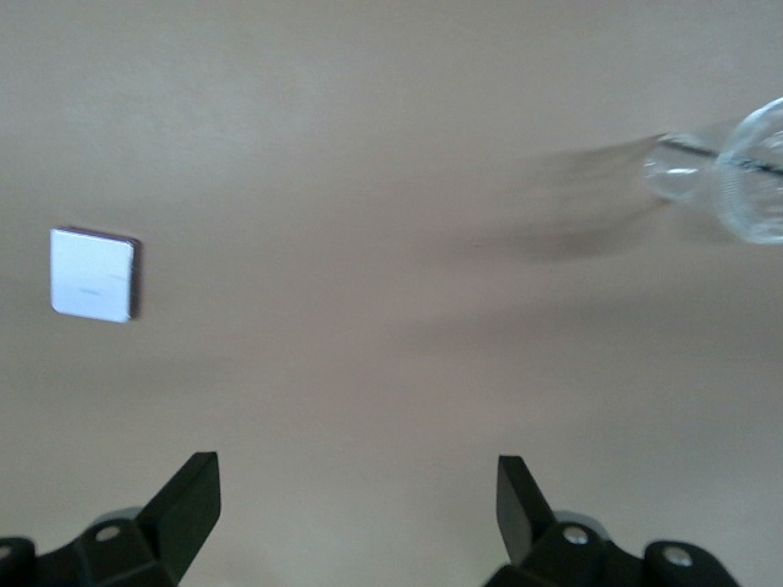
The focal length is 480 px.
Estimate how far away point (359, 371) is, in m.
0.509
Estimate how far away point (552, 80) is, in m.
0.424
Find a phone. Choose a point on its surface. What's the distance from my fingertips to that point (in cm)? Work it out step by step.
Where the fingertips would meet: at (363, 467), depth ≈ 16.4 cm
Phone: at (93, 275), depth ≈ 46.3 cm
Ahead = object depth − fingertip depth = 46.3 − 16.4 = 29.9 cm
Right of the fingertips ≈ -28.6 cm
Down from the fingertips ≈ -7.9 cm
Straight-line distance = √(ahead² + right² + down²) = √(29.9² + (-28.6)² + (-7.9)²) = 42.1 cm
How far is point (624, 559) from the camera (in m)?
0.104
